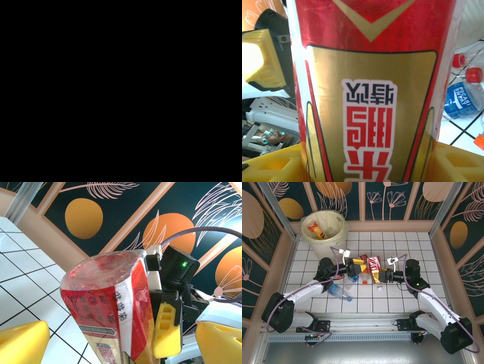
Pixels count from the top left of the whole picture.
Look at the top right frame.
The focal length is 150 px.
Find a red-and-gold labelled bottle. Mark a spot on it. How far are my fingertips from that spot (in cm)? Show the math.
Where the fingertips would meet: at (366, 147), depth ≈ 9.3 cm
Red-and-gold labelled bottle: at (370, 95), depth ≈ 5.1 cm
Ahead = object depth − fingertip depth = 5.1 − 9.3 = -4.2 cm
Right of the fingertips ≈ 0.1 cm
Down from the fingertips ≈ -3.4 cm
Distance = √(ahead² + right² + down²) = √((-4.2)² + 0.1² + (-3.4)²) = 5.4 cm
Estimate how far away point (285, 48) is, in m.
0.18
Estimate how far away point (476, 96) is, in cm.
25.6
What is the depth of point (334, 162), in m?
0.06
